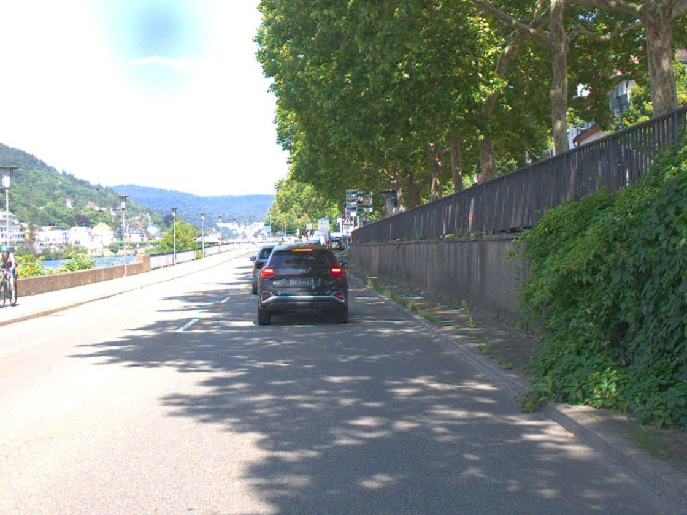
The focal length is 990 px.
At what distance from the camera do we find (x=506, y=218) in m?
17.6

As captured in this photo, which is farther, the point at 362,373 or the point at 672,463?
the point at 362,373

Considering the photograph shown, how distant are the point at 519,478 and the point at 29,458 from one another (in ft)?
12.0

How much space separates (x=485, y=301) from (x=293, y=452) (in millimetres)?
11772

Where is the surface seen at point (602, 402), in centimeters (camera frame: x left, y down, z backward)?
(-220, 117, -843)

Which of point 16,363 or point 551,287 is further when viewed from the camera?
point 16,363

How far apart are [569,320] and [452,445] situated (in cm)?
333

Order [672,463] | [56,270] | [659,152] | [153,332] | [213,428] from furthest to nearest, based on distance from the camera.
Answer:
[56,270] > [153,332] > [659,152] > [213,428] > [672,463]

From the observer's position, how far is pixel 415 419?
349 inches

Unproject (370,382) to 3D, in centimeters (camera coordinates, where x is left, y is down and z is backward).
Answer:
(-30, 135, -1128)

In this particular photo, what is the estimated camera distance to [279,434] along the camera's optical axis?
823cm

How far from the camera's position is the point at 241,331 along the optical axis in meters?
18.1

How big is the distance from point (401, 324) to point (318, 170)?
2260 inches

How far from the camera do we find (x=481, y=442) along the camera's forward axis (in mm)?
7851

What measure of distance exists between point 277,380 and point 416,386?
1.68m

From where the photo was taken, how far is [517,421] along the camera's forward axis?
28.3 ft

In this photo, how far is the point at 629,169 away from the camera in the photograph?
36.3 feet

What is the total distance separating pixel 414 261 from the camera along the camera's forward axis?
31.1 metres

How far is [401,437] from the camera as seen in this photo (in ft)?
26.5

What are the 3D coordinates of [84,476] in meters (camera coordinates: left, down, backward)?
(1.76, 1.42, -6.75)

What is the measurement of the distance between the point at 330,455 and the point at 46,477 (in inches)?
79.4

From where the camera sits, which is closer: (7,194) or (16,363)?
(16,363)

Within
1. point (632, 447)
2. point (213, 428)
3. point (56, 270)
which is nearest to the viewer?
point (632, 447)
